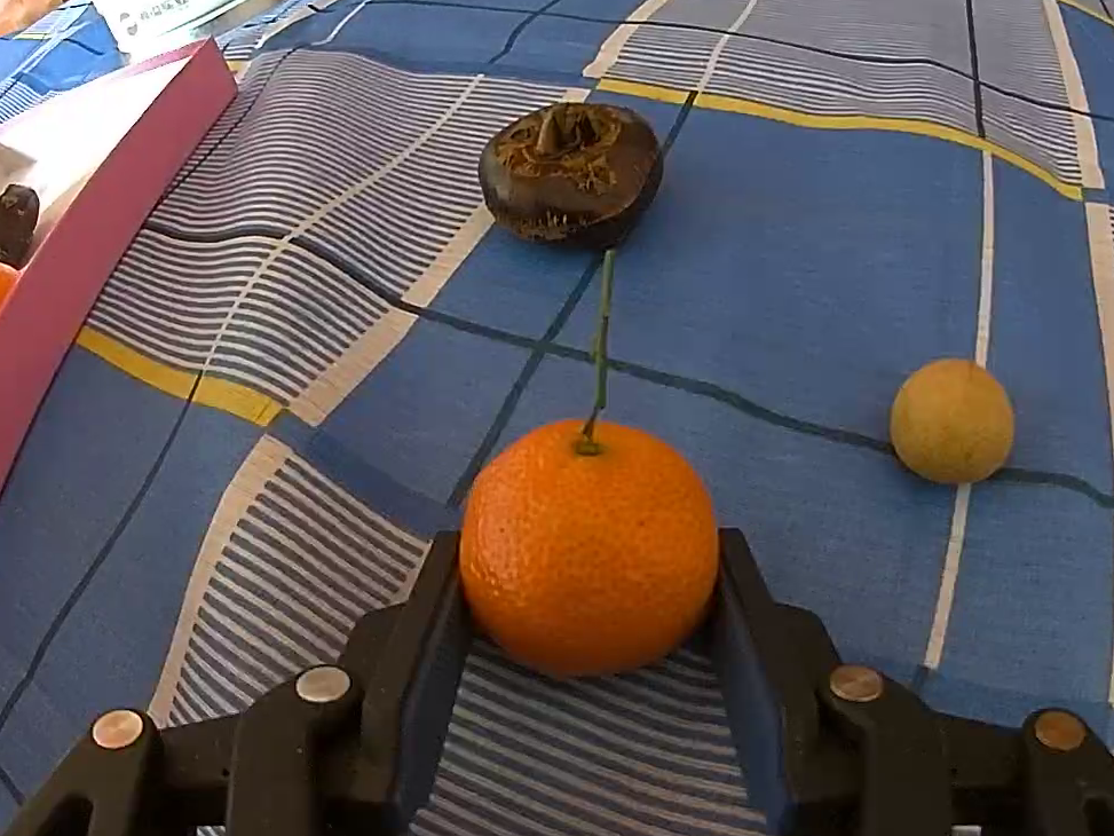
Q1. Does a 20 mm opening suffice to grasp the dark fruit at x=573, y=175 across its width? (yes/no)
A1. No

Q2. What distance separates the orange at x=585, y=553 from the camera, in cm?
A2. 9.5 cm

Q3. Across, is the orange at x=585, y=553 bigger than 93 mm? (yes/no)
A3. No

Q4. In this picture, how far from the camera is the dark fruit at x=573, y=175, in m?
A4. 0.166 m

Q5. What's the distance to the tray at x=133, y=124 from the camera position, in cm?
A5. 20.2 cm

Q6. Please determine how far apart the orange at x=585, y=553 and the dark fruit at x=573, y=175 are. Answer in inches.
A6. 4.0 in

